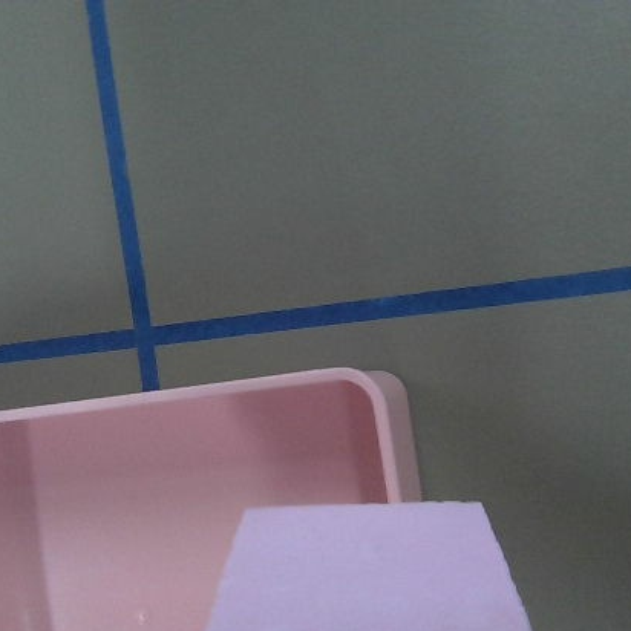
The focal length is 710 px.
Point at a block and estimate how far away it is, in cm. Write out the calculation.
Location: (365, 619)
Edge pixels: (210, 618), (527, 618)
Size in pixels = 527 − 210 = 317 px
Actual size ≈ 5.8 cm
Distance = focal length × actual size / size in pixels = 710 × 5.8 / 317 = 13.0 cm
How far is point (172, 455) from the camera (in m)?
0.36
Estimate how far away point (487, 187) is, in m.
0.31
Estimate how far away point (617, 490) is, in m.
0.31
